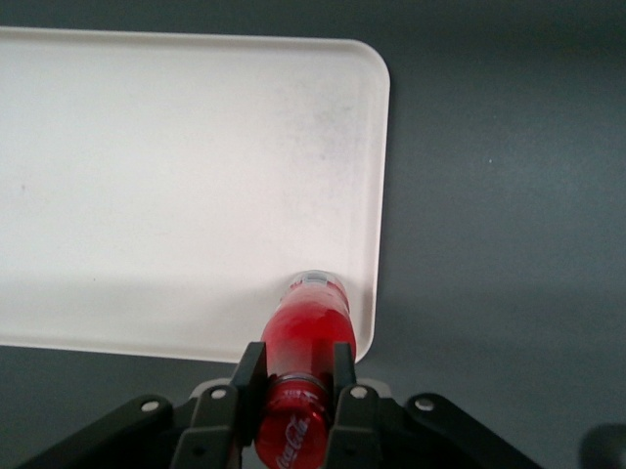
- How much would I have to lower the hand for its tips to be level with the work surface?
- about 0.163 m
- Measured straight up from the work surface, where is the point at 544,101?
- about 0.000 m
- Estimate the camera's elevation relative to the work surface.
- about 0.314 m
